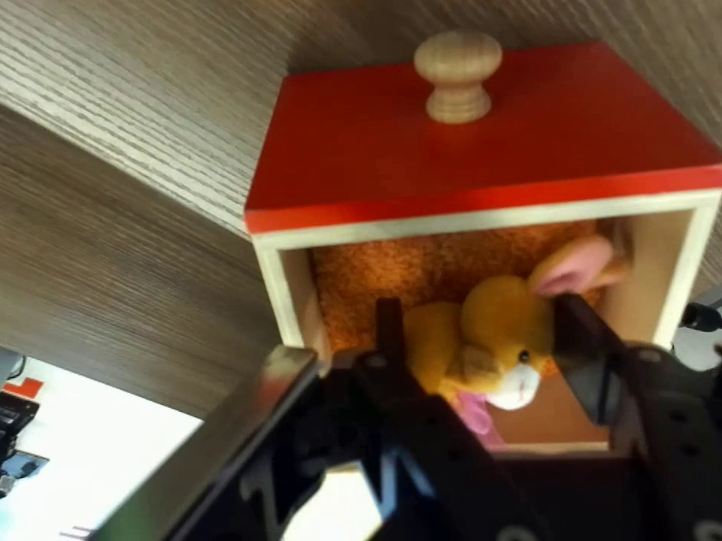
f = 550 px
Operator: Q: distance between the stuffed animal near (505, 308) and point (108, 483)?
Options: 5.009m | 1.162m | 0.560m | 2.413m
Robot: 2.413m
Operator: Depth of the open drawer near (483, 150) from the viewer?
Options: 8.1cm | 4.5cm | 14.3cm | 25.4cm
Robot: 14.3cm
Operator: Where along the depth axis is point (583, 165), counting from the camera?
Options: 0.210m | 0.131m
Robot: 0.131m
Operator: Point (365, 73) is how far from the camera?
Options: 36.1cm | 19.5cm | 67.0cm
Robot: 19.5cm
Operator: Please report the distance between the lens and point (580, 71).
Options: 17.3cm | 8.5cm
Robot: 17.3cm
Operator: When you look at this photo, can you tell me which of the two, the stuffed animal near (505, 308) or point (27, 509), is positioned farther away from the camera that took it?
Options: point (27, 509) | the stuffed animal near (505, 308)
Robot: point (27, 509)
